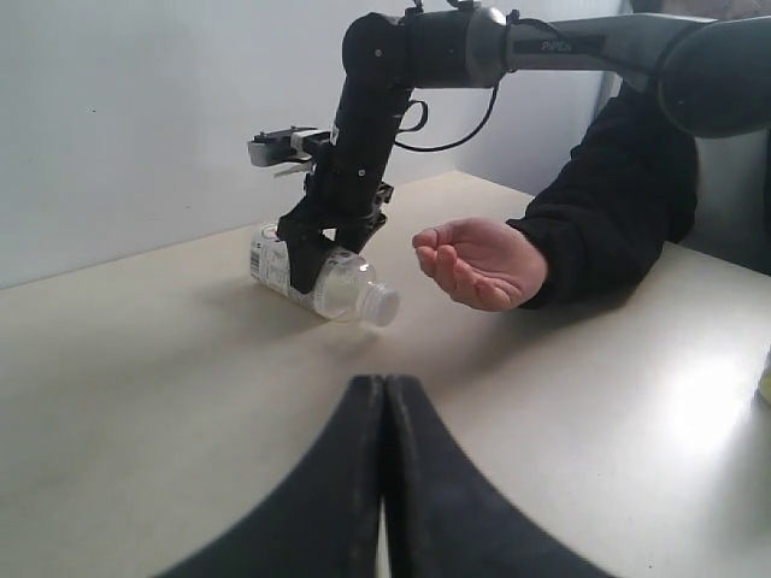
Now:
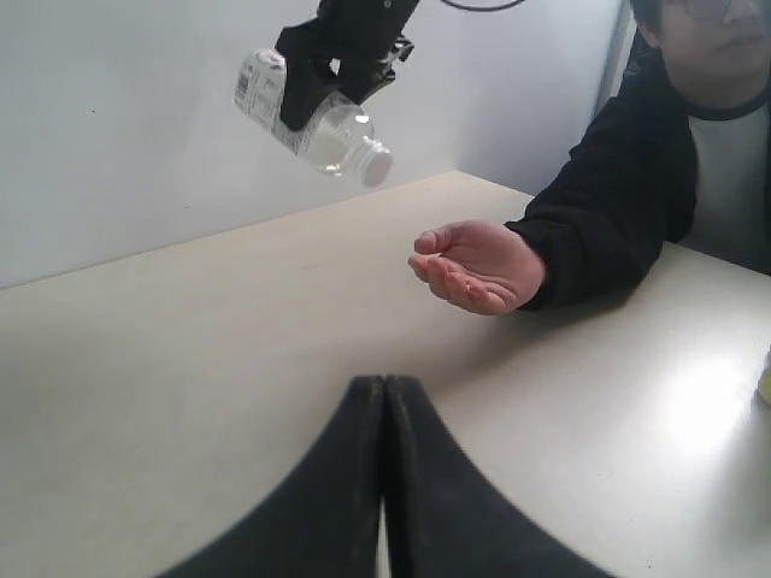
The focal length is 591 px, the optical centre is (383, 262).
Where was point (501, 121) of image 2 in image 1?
[502, 120]
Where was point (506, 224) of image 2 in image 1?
[508, 222]
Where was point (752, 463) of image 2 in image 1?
[752, 462]
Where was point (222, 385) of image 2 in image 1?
[223, 385]
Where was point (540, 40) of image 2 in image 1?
hidden
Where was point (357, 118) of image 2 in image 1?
moved
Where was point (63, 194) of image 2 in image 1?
[64, 194]
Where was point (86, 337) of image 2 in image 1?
[87, 337]
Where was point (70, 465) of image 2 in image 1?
[72, 465]
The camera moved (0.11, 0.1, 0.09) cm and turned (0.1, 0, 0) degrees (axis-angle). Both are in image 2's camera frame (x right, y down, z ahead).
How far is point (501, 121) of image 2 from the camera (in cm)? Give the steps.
Same point in image 1: (502, 120)
Lens distortion: small
Without the rotation = (502, 120) rotated by (-0.1, 0, 0) degrees = (502, 121)
Shift in x = 502 − 501 = 1 px, too small to triangulate
Depth by eye ≈ 113.3 cm
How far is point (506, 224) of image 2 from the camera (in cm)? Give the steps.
Same point in image 1: (508, 222)
Lens distortion: small
Without the rotation = (508, 222) rotated by (-0.1, 0, 0) degrees = (508, 223)
Shift in x = 508 − 506 = 2 px, too small to triangulate
Depth by eye ≈ 62.1 cm
